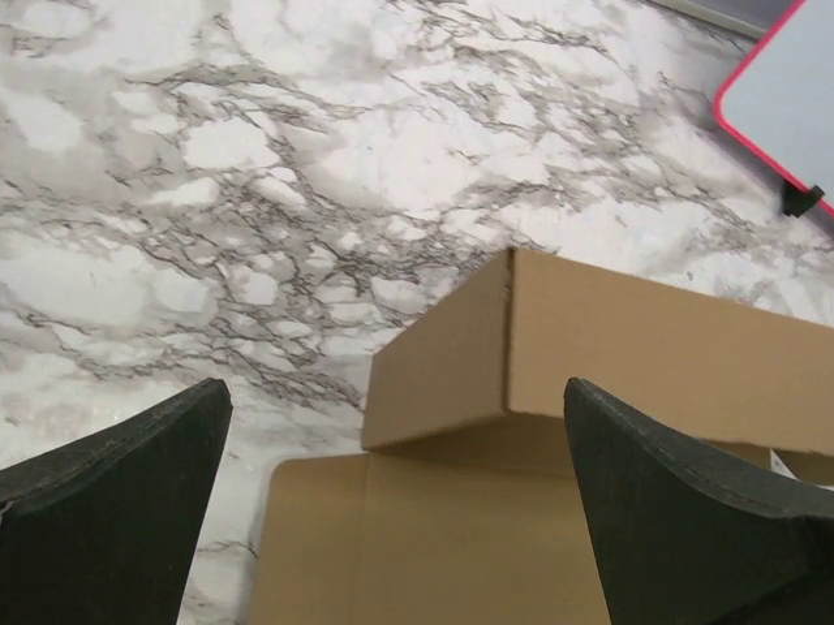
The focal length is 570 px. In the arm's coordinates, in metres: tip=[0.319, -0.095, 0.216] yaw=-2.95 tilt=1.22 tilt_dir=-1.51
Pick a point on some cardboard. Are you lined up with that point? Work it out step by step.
Cardboard: pixel (426, 530)
Where the gripper would land if lowered straight down: (285, 454)
Gap right in the picture ≈ 0.089 m
Gap up in the picture ≈ -0.043 m
Picture right, in the arm's axes = (cos(yaw), sin(yaw)) = (cos(-2.95), sin(-2.95)) = (-0.982, -0.190)
Picture up, in the arm's axes = (-sin(yaw), cos(yaw)) = (0.190, -0.982)
Move = gap right × picture right + gap up × picture up = 0.089 × (-0.982, -0.190) + (-0.043) × (0.190, -0.982) = (-0.096, 0.025) m
Target = tip + move = (0.319, -0.095) + (-0.096, 0.025) = (0.223, -0.070) m
Length of the move = √((-0.096)² + 0.025²) = 0.099 m
Lined up (within 0.02 m)? 0.099 ≥ 0.02, so no
